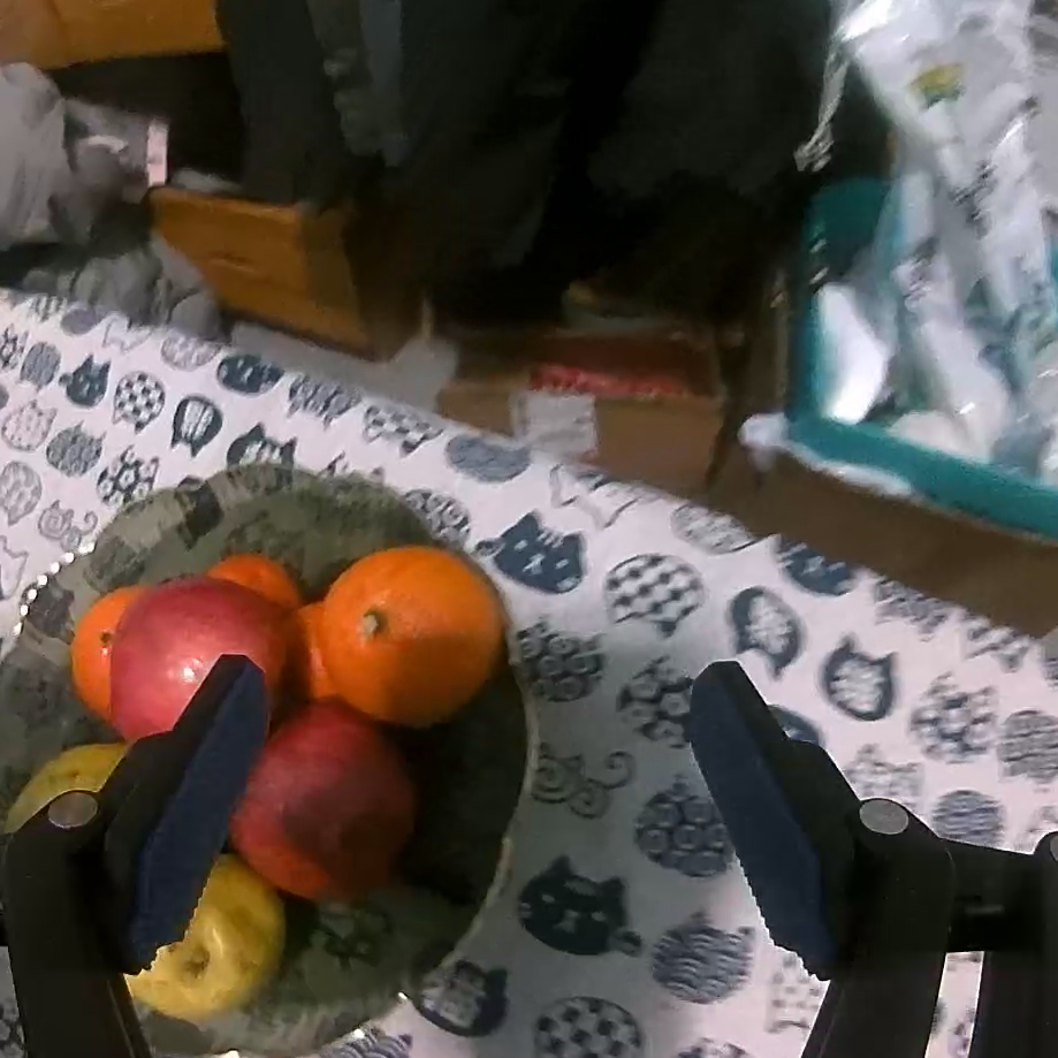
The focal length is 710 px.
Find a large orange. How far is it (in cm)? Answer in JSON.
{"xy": [409, 636], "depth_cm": 22.2}
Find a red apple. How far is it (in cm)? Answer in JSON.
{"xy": [190, 654], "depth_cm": 20.2}
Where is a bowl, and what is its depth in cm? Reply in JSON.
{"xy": [493, 782], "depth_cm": 24.0}
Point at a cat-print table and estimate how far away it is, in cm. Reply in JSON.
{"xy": [966, 725], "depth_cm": 24.0}
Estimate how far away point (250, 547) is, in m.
0.335
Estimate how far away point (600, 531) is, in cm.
30.6
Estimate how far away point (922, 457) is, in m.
0.351
